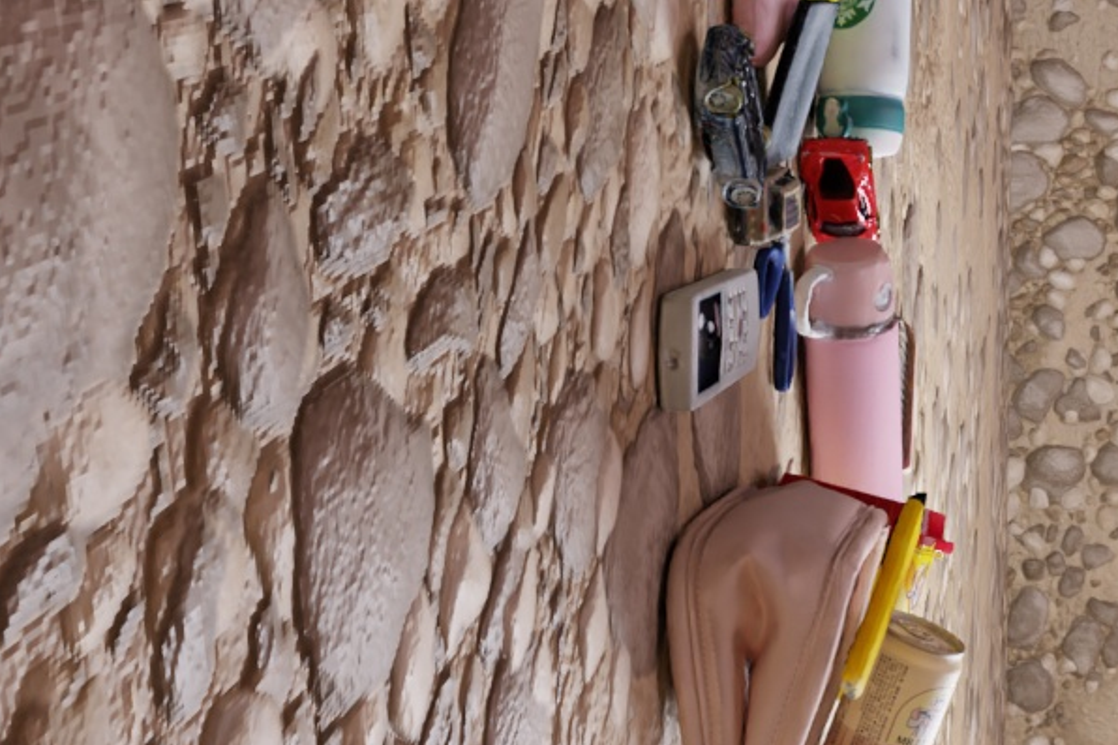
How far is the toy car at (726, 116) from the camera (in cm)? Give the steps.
Edges: (723, 23), (737, 210)
Real size across the view ~ 9.6 cm
Size in the image = sqrt((737 - 723)**2 + (210 - 23)**2) = 188 px
Focal length ~ 1720 px
Distance from the camera = focal length * real size / size in the image = 1720 * 9.6 / 188 = 87.8 cm
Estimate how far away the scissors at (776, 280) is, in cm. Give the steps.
Edges: (779, 174), (783, 392)
Real size across the view ~ 13.6 cm
Size in the image = sqrt((783 - 779)**2 + (392 - 174)**2) = 218 px
Distance from the camera = focal length * real size / size in the image = 1720 * 13.6 / 218 = 107.3 cm
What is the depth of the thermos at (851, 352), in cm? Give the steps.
Edges: (843, 237), (865, 492)
Real size across the view ~ 17.5 cm
Size in the image = sqrt((865 - 843)**2 + (492 - 237)**2) = 256 px
Distance from the camera = focal length * real size / size in the image = 1720 * 17.5 / 256 = 117.6 cm
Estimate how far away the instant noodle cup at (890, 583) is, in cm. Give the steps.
Edges: (788, 472), (854, 699)
Real size across the view ~ 14.6 cm
Size in the image = sqrt((854 - 788)**2 + (699 - 472)**2) = 236 px
Distance from the camera = focal length * real size / size in the image = 1720 * 14.6 / 236 = 106.4 cm
